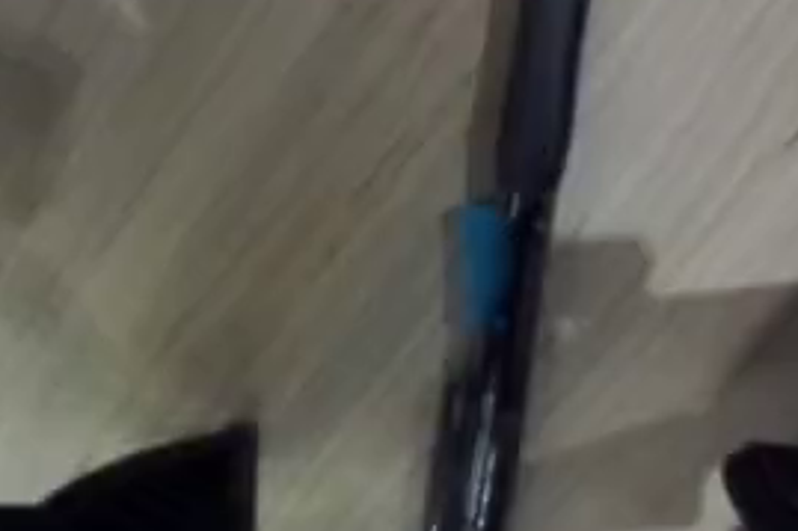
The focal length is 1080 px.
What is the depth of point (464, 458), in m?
0.20
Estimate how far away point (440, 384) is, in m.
0.20
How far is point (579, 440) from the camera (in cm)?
21.6
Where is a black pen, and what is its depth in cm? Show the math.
Position in the image: (505, 221)
Endpoints: (460, 236), (551, 251)
Apparent span = sqrt((551 - 460)^2 + (251 - 236)^2) = 92 px
True span ≈ 1.6 cm
Distance = focal length * true span / apparent span = 1080 * 1.6 / 92 = 18.8 cm
